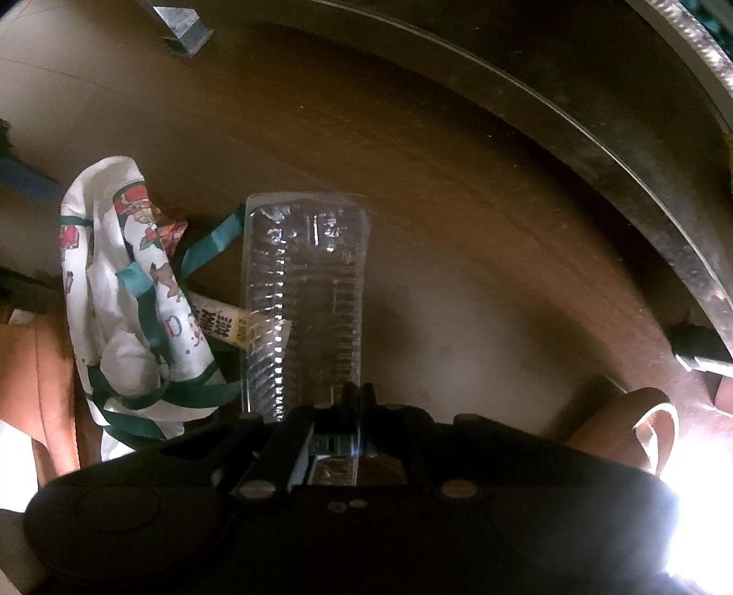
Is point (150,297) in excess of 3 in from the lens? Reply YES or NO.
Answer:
YES.
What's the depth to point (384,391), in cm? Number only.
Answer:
23
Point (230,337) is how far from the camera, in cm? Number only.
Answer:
22
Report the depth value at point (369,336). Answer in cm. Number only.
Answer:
23
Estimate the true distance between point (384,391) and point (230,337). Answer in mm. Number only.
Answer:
112
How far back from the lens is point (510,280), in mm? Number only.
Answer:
226
